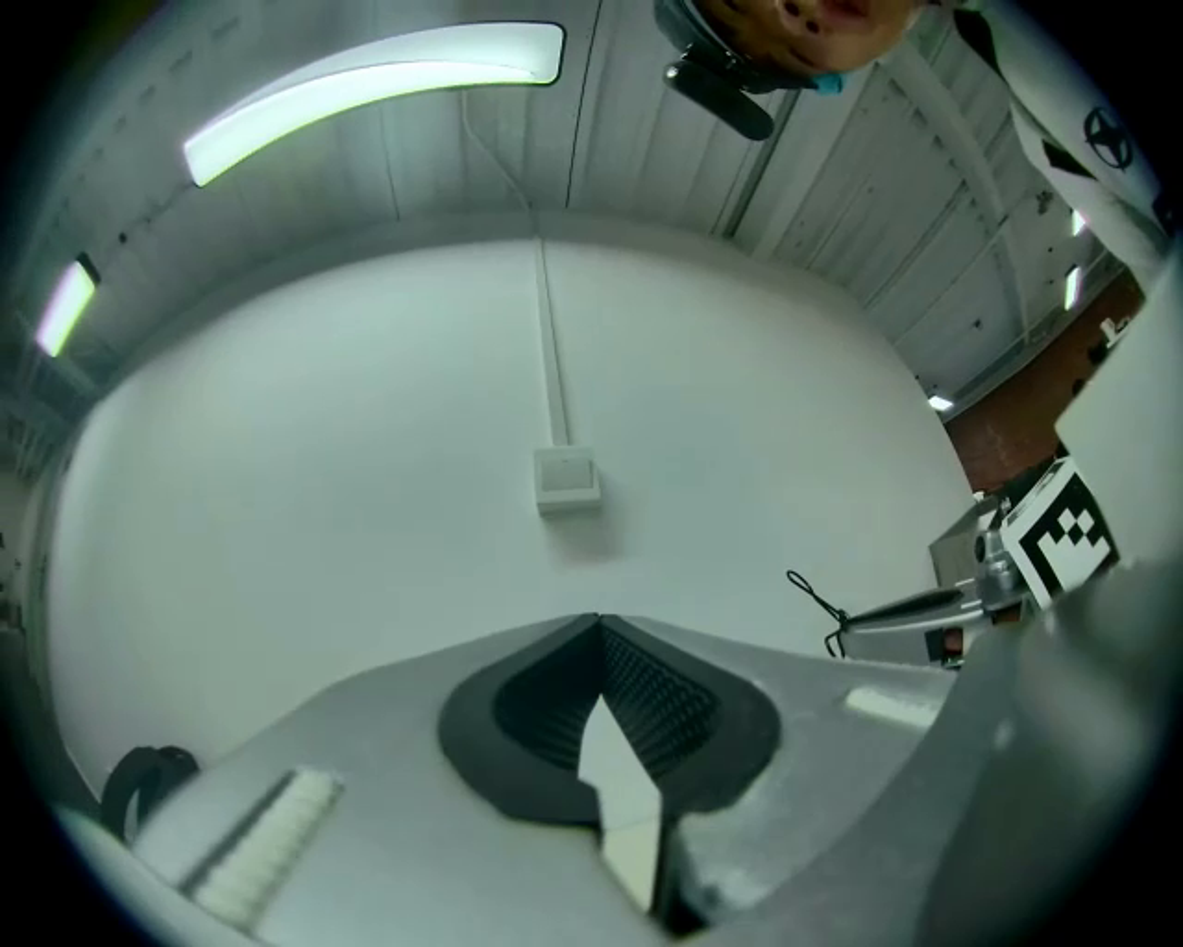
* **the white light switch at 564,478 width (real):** 3.2 inches
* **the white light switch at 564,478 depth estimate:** 14.3 inches
